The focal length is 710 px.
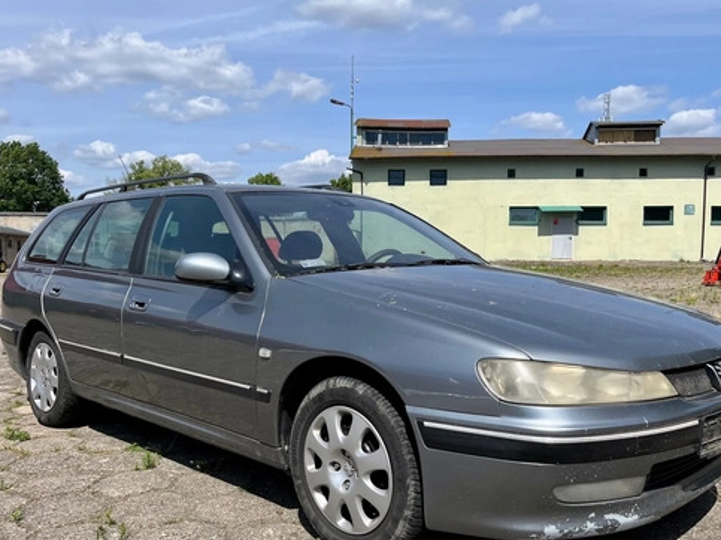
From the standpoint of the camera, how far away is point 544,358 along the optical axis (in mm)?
2319

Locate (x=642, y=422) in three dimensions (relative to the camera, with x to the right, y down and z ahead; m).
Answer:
(0.92, 0.50, 2.31)

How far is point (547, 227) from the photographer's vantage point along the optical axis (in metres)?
35.8

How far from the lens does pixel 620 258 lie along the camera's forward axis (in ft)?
118

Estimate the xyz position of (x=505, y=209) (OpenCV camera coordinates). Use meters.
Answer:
(7.32, -3.05, 35.90)

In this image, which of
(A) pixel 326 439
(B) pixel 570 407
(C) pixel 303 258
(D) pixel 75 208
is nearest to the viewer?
(B) pixel 570 407

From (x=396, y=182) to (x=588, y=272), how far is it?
13252 millimetres

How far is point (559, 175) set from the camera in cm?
3572

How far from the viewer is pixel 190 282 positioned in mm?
3394

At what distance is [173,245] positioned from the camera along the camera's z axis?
3736 mm

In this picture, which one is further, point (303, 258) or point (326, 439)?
point (303, 258)

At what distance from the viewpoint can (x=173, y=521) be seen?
3.08 meters

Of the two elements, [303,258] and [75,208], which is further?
[75,208]

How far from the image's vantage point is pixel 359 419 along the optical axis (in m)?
2.62

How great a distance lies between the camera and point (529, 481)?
2.26m

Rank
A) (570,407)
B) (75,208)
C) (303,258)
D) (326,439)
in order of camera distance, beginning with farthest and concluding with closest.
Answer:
(75,208), (303,258), (326,439), (570,407)

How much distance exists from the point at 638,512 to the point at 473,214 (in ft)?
112

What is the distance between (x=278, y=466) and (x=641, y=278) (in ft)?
66.7

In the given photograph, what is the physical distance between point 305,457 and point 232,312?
73cm

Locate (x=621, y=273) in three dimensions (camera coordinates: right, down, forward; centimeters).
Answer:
(897, 13, 2431)

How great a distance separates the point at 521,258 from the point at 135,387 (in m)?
33.6

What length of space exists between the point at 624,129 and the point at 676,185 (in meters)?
4.61

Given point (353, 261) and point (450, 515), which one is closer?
point (450, 515)
